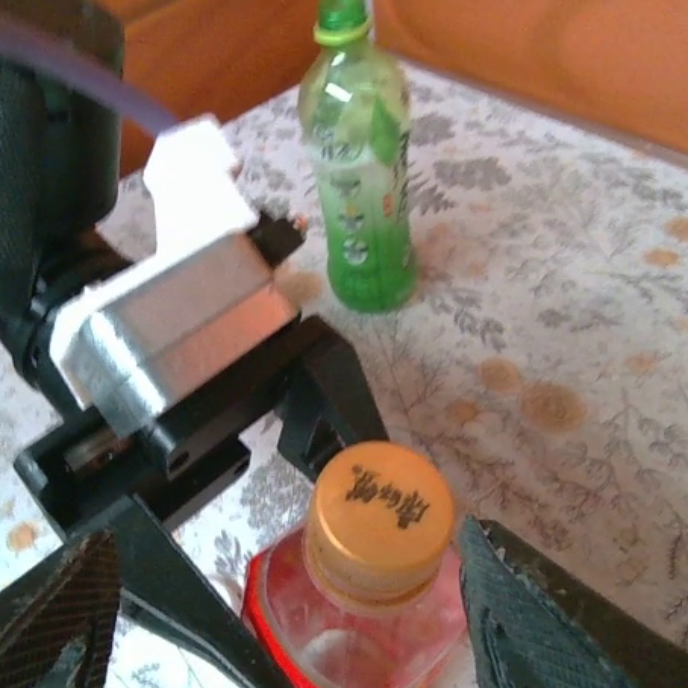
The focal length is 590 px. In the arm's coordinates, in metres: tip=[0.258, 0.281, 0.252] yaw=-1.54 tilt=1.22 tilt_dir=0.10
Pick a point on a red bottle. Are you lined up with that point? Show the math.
Red bottle: pixel (353, 603)
Where the gripper would land, going straight down: (338, 663)
Gap right in the image ≈ 0.007 m
Gap up in the image ≈ 0.003 m
Image right, in the arm's axes = (cos(yaw), sin(yaw)) = (cos(-1.54), sin(-1.54)) = (0.031, -1.000)
Image up, in the arm's axes = (-sin(yaw), cos(yaw)) = (1.000, 0.031)
Move = gap right × image right + gap up × image up = 0.007 × (0.031, -1.000) + 0.003 × (1.000, 0.031) = (0.003, -0.007) m
Goal = tip + move = (0.258, 0.281) + (0.003, -0.007) = (0.261, 0.274) m
Distance to move = √(0.003² + (-0.007)²) = 0.008 m
Lined up (within 0.02 m)? 0.008 < 0.02, so yes
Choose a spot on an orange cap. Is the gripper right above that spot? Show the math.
Orange cap: pixel (381, 517)
Where the gripper would land, going straight down: (338, 663)
Gap right in the image ≈ 0.014 m
Gap up in the image ≈ 0.014 m
Image right, in the arm's axes = (cos(yaw), sin(yaw)) = (cos(-1.54), sin(-1.54)) = (0.031, -1.000)
Image up, in the arm's axes = (-sin(yaw), cos(yaw)) = (1.000, 0.031)
Move = gap right × image right + gap up × image up = 0.014 × (0.031, -1.000) + 0.014 × (1.000, 0.031) = (0.014, -0.014) m
Goal = tip + move = (0.258, 0.281) + (0.014, -0.014) = (0.272, 0.267) m
Distance to move = √(0.014² + (-0.014)²) = 0.01980 m
Lined up (within 0.02 m)? 0.01980 < 0.02, so yes
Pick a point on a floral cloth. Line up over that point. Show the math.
Floral cloth: pixel (569, 364)
Where the gripper would land, going straight down: (338, 663)
Gap right in the image ≈ 0.149 m
Gap up in the image ≈ 0.221 m
Image right, in the arm's axes = (cos(yaw), sin(yaw)) = (cos(-1.54), sin(-1.54)) = (0.031, -1.000)
Image up, in the arm's axes = (-sin(yaw), cos(yaw)) = (1.000, 0.031)
Move = gap right × image right + gap up × image up = 0.149 × (0.031, -1.000) + 0.221 × (1.000, 0.031) = (0.226, -0.142) m
Goal = tip + move = (0.258, 0.281) + (0.226, -0.142) = (0.484, 0.139) m
Distance to move = √(0.226² + (-0.142)²) = 0.267 m
Lined up to begin with (within 0.02 m)? 0.267 ≥ 0.02, so no
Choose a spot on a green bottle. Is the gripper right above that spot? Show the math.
Green bottle: pixel (353, 100)
Where the gripper would land, going straight down: (338, 663)
Gap right in the image ≈ 0.029 m
Gap up in the image ≈ 0.287 m
Image right, in the arm's axes = (cos(yaw), sin(yaw)) = (cos(-1.54), sin(-1.54)) = (0.031, -1.000)
Image up, in the arm's axes = (-sin(yaw), cos(yaw)) = (1.000, 0.031)
Move = gap right × image right + gap up × image up = 0.029 × (0.031, -1.000) + 0.287 × (1.000, 0.031) = (0.288, -0.020) m
Goal = tip + move = (0.258, 0.281) + (0.288, -0.020) = (0.546, 0.261) m
Distance to move = √(0.288² + (-0.020)²) = 0.289 m
Lined up (within 0.02 m)? 0.289 ≥ 0.02, so no
